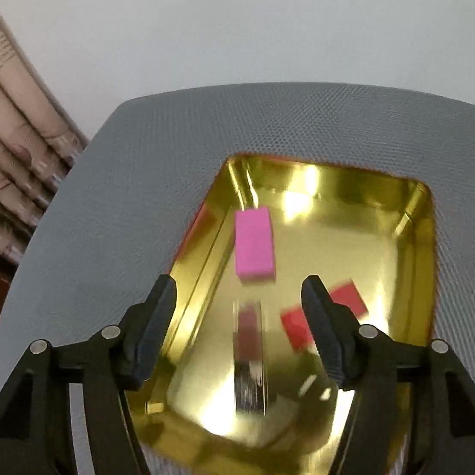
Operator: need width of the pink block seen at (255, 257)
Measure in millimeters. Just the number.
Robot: 31
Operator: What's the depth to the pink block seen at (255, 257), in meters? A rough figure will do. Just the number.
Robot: 0.20
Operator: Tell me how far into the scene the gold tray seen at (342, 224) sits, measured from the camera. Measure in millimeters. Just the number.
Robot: 216
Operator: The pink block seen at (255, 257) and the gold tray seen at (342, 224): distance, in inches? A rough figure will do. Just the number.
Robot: 3
